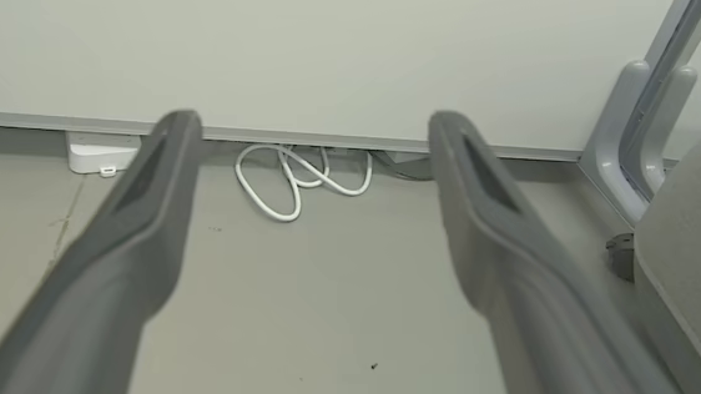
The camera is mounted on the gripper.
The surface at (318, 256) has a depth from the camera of 77.8 cm.
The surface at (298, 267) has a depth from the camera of 75.9 cm.
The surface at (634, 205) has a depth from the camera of 86.2 cm.
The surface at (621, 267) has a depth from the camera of 86.0 cm.
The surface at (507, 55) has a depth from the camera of 79.7 cm.
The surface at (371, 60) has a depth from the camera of 76.9 cm.
